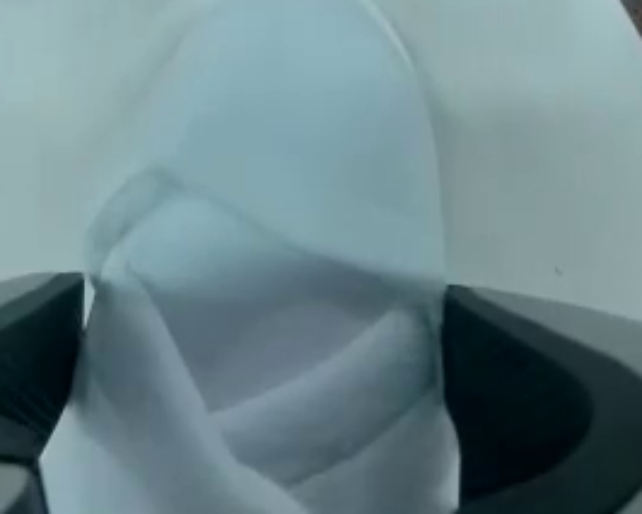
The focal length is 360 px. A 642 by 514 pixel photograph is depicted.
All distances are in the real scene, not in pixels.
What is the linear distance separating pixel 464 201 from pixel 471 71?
0.075m

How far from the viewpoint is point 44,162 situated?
0.157 meters

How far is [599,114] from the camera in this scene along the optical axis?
168mm

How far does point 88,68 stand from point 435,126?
201mm

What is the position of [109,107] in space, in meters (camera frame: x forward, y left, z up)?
(0.164, 0.115, 0.074)

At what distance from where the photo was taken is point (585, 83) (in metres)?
0.172

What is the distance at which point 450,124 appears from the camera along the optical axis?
166 millimetres

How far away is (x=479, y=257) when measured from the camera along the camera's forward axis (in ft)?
0.504

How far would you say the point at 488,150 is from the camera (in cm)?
16.3

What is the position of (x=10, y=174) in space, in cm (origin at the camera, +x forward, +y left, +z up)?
(15.5, 16.7, 3.0)

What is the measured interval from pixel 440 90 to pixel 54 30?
260mm

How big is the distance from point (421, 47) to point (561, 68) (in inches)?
3.32

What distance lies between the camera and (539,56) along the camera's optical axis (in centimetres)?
17.5

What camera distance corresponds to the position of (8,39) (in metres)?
0.175

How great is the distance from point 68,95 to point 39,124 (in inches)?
0.96

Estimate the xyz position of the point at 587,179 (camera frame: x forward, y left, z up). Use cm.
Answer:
(16.1, -12.9, 2.6)

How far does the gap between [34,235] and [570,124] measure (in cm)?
27.4

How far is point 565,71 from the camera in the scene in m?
0.174
